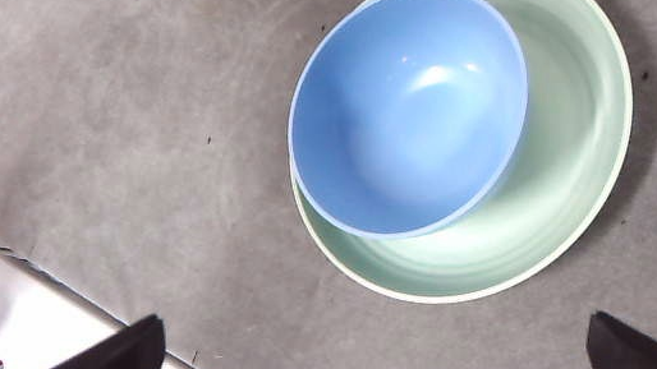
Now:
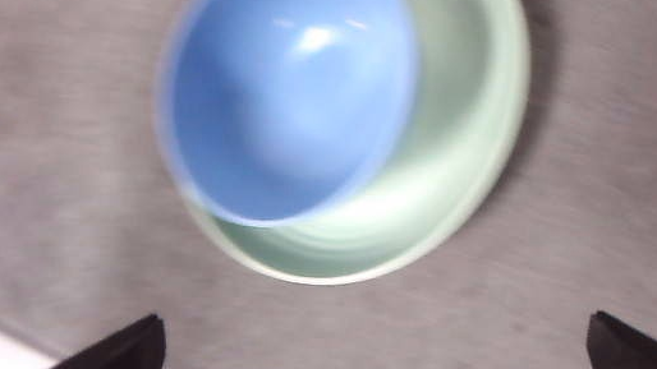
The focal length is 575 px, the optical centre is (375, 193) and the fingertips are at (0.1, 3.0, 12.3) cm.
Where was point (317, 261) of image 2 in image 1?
[415, 281]
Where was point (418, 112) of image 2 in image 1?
[525, 151]
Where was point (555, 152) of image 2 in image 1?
[654, 199]
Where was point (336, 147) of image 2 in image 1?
[442, 178]
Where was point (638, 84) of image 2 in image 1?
out of view
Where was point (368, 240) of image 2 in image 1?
[465, 267]
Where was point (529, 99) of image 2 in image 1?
[630, 147]
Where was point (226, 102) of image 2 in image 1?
[343, 129]
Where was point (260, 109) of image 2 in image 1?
[371, 138]
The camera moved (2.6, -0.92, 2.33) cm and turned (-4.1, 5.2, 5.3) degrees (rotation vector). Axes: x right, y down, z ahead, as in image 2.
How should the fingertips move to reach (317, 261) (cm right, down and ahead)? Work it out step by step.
Match in image 1: (415, 281)
Lens distortion: small
With the camera's turn undone = (415, 281) rotated by (4.1, -5.2, -5.3) degrees = (369, 238)
Shift in x = 369 - 317 = 52 px
Pixels from centre = 369 - 375 = -6 px
Depth = (focal length * move right - pixels from centre * move ahead) / shift = (575 * 2.6 - (-6) * 2.33) / 52 = (1495 - (-13.98)) / 52 = 1508.98 / 52 = 29.0 cm
Right of the camera = (x - centre x) * depth / focal length = (317 - 375) * 29.0 / 575 = -2.9 cm
Down from the camera = (y - centre y) * depth / focal length = (261 - 193) * 29.0 / 575 = 3.4 cm
From the fingertips = (right, down, depth) - fingertips = (-2.9, 3.4, 29.0) - (0.1, 3.0, 12.3) = (-3.0, 0.4, 16.7) cm
Between the fingers? no
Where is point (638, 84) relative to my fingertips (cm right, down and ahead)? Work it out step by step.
Match in image 1: out of view, so can't triangulate
Depth by eye: about 25.9 cm
Right of the camera = (x - centre x) * depth / focal length = (638 - 375) * 25.9 / 575 = 11.8 cm
Down from the camera = (y - centre y) * depth / focal length = (84 - 193) * 25.9 / 575 = -4.9 cm
From the fingertips = (right, down, depth) - fingertips = (11.8, -4.9, 25.9) - (0.1, 3.0, 12.3) = (11.7, -7.9, 13.6) cm
Between the fingers? no
